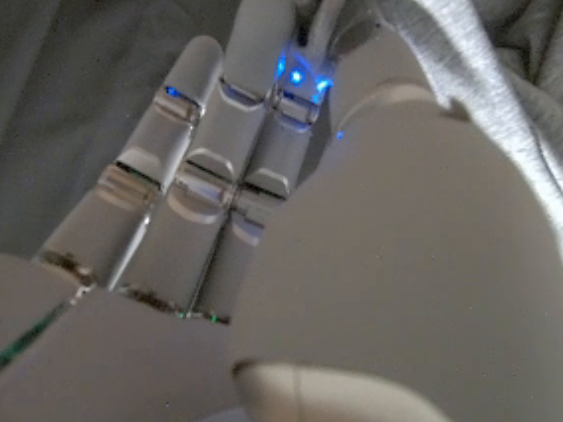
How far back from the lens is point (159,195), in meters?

approximately 0.114 m

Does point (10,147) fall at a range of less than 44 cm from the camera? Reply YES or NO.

NO

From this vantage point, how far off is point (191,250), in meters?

approximately 0.107 m

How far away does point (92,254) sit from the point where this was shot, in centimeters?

approximately 9.6 cm

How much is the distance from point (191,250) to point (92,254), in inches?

approximately 0.9 in

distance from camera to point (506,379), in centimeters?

approximately 4.7 cm

